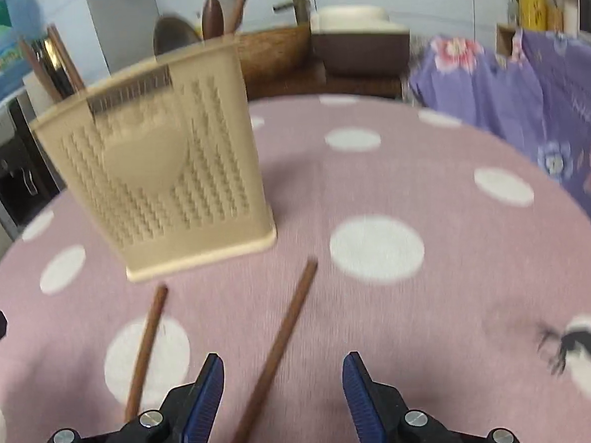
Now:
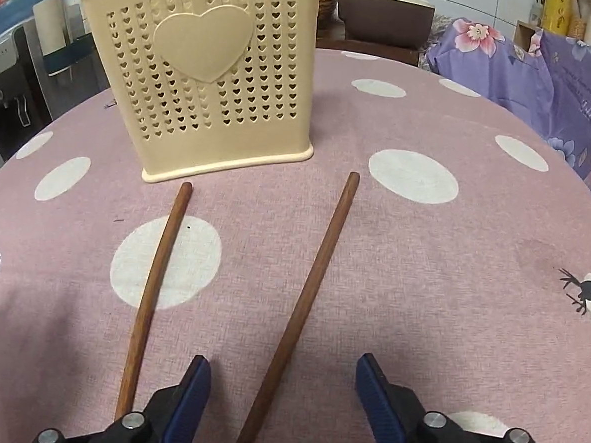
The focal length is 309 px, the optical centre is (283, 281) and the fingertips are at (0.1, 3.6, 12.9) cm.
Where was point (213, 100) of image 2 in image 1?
[170, 204]
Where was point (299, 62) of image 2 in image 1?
[239, 156]
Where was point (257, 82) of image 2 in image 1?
[205, 182]
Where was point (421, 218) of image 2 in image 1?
[378, 299]
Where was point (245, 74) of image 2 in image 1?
[193, 177]
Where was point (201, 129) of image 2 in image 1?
[167, 230]
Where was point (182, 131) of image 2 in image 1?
[150, 234]
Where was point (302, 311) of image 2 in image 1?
[253, 408]
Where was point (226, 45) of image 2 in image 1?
[168, 155]
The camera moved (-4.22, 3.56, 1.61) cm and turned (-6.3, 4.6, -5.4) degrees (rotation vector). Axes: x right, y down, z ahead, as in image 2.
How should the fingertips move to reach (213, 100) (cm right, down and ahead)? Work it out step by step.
In image 1: (170, 204)
Lens distortion: significant, but it mostly cancels in the depth
With the camera's turn undone = (170, 204) rotated by (6.3, -4.6, 5.4) degrees = (146, 151)
Disparity in x = 146 - 213 = -67 px
Pixels from centre = 146 - 283 = -137 px
Depth = (focal length · move right - pixels from centre · move ahead) / disparity = (309 · (-4.22) - (-137) · 1.61) / (-67) = (-1303.98 - (-220.57)) / (-67) = -1083.41 / (-67) = 16.2 cm
Right of the camera ≈ -4.2 cm
Down from the camera ≈ -11.1 cm
Offset = (right, down, depth) - fingertips = (-4.2, -11.1, 16.2) - (0.1, 3.6, 12.9) = (-4.3, -14.7, 3.3) cm
Would closing now pinch that exact spot? no
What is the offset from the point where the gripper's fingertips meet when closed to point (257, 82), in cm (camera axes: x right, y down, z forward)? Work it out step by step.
In image 1: (205, 182)
Lens distortion: significant, but it mostly cancels in the depth
With the camera's turn undone = (205, 182) rotated by (6.3, -4.6, 5.4) degrees = (186, 131)
Disparity in x = 186 - 257 = -71 px
Pixels from centre = 186 - 283 = -97 px
Depth = (focal length · move right - pixels from centre · move ahead) / disparity = (309 · (-4.22) - (-97) · 1.61) / (-71) = (-1303.98 - (-156.17)) / (-71) = -1147.81 / (-71) = 16.2 cm
Right of the camera ≈ -1.6 cm
Down from the camera ≈ -12.4 cm
Offset = (right, down, depth) - fingertips = (-1.6, -12.4, 16.2) - (0.1, 3.6, 12.9) = (-1.7, -16.0, 3.3) cm
Would closing now pinch that exact spot? no
